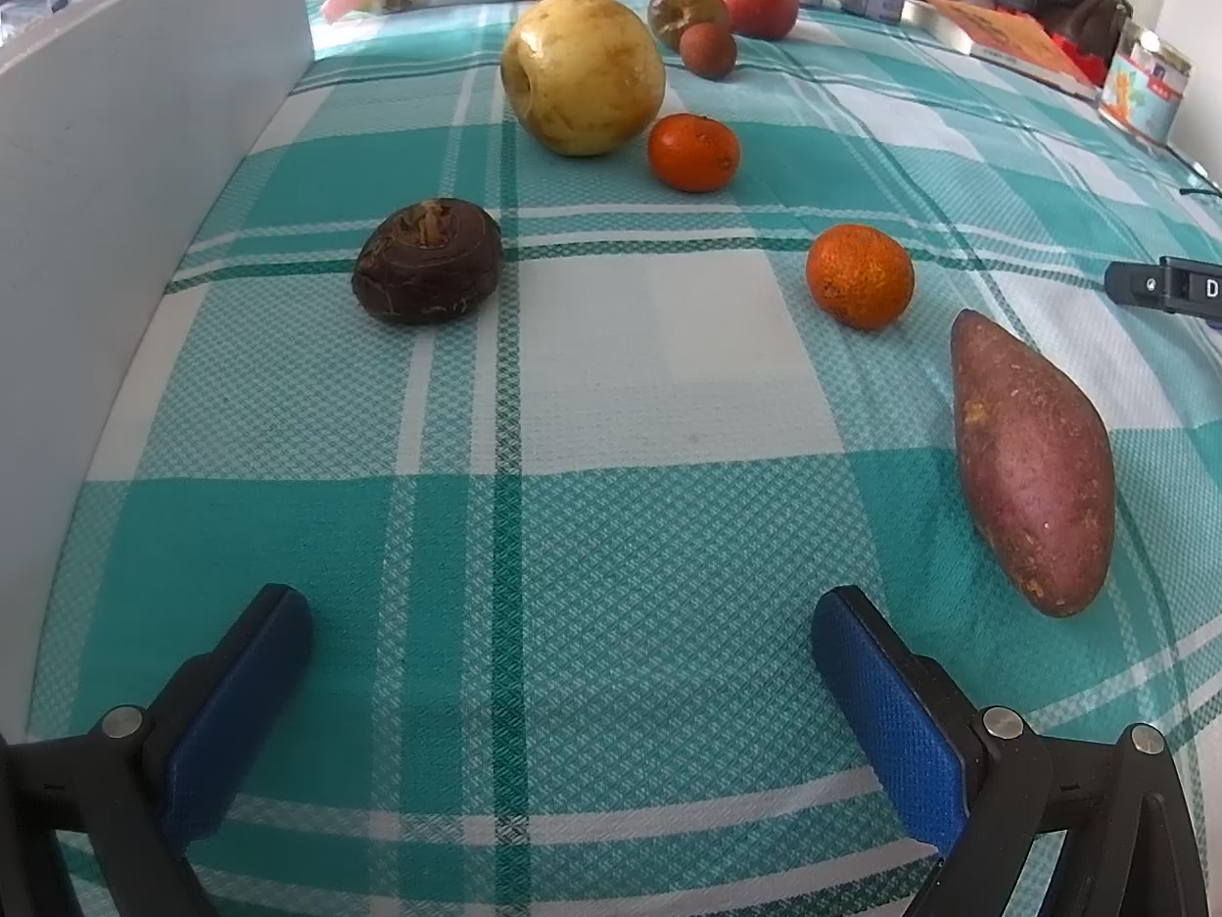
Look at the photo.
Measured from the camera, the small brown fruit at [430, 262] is 6 inches away.
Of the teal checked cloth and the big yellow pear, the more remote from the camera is the big yellow pear.
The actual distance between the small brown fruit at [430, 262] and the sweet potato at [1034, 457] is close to 6 inches.
